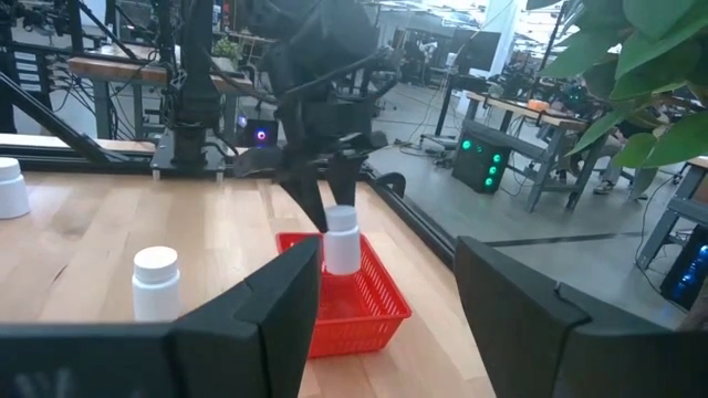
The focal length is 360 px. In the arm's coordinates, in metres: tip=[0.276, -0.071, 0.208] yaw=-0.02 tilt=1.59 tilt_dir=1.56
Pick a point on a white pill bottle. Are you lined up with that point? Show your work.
White pill bottle: pixel (342, 239)
Going straight down, the gripper lands: below the picture
Offset right in the picture ~ -0.004 m
Offset up in the picture ~ 0.261 m
Picture right, in the arm's axes = (cos(yaw), sin(yaw)) = (cos(-0.02), sin(-0.02)) = (1.000, -0.020)
Picture up, in the arm's axes = (-sin(yaw), cos(yaw)) = (0.020, 1.000)
Move = offset right * picture right + offset up * picture up = -0.004 * (1.000, -0.020) + 0.261 * (0.020, 1.000) = (0.001, 0.261) m
Goal = tip + move = (0.276, -0.071) + (0.001, 0.261) = (0.277, 0.190) m
Length of the move = sqrt(0.001**2 + 0.261**2) = 0.261 m
Lined up (within 0.02 m)? 0.261 >= 0.02, so no
